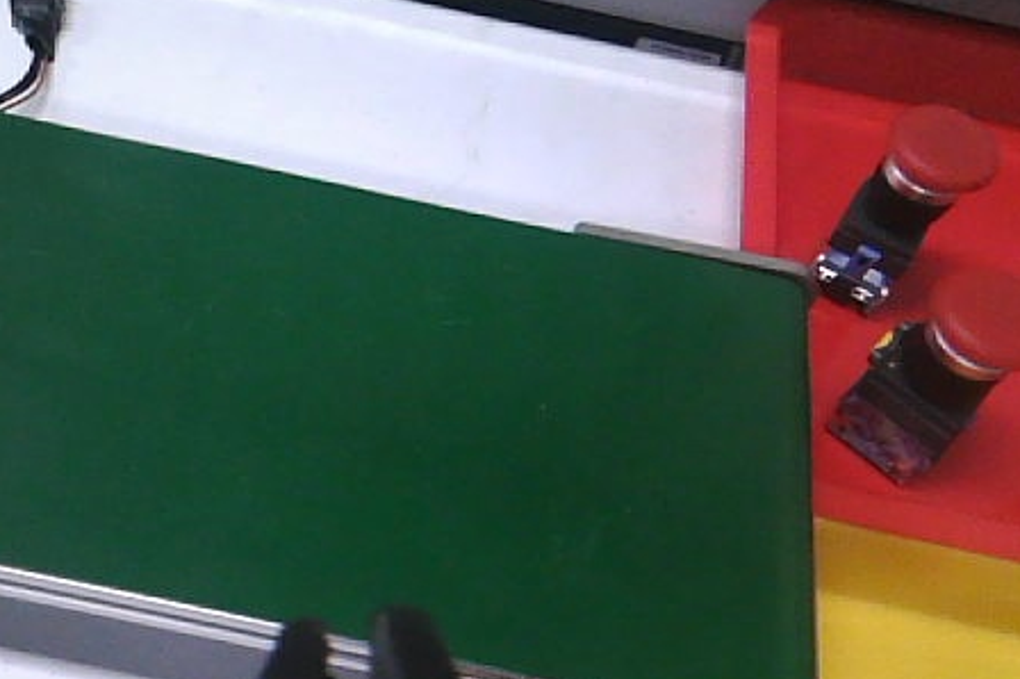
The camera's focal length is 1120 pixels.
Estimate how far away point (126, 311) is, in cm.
33.1
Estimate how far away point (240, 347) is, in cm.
32.8
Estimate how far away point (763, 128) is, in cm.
44.4
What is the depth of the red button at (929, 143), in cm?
36.0
